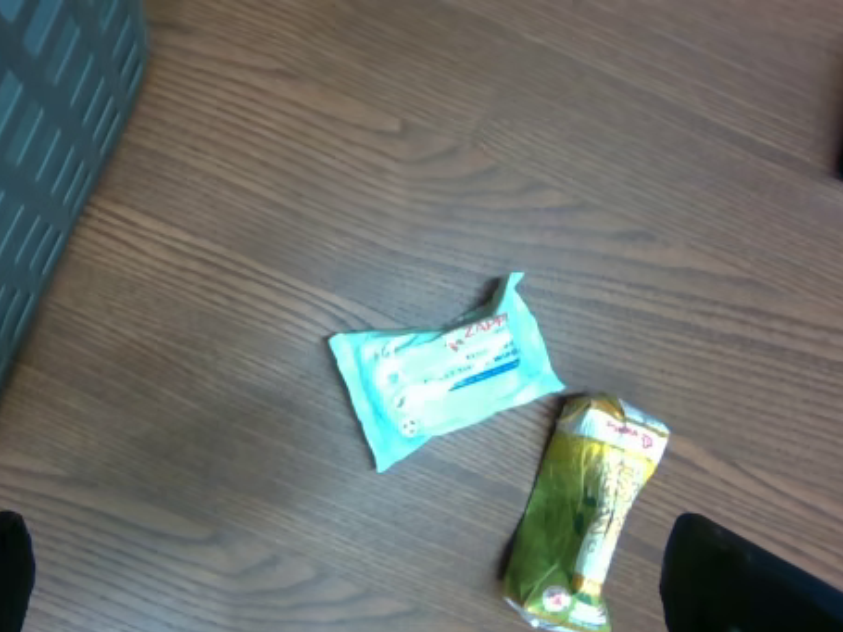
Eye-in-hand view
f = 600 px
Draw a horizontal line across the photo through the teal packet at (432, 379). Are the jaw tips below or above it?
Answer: The jaw tips appear below the teal packet at (432, 379) in the photo.
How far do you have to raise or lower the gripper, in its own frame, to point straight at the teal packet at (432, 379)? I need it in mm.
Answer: Shift 105 millimeters down.
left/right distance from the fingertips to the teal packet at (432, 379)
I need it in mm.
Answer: Close to 55 millimeters to the right.
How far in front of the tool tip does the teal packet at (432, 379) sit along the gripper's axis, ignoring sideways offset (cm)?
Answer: Estimated 23.3 centimeters.
